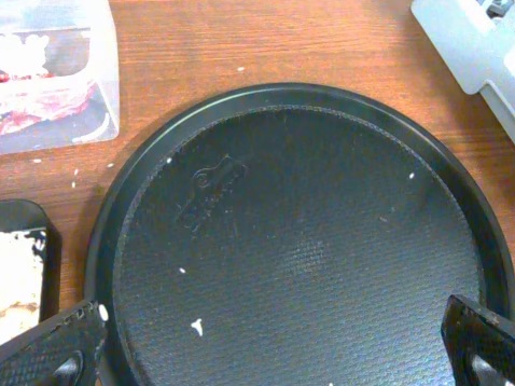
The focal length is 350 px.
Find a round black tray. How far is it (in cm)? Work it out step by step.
Pixel: (297, 235)
Endpoints: (94, 235), (502, 235)
Size in the image = 502 - 94 = 408 px
Actual size ≈ 36.3 cm
Distance = focal length × actual size / size in the image = 350 × 36.3 / 408 = 31.1 cm
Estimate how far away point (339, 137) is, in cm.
37.1
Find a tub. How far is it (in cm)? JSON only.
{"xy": [93, 63], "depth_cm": 25.9}
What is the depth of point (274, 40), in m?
0.428
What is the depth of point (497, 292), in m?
0.309
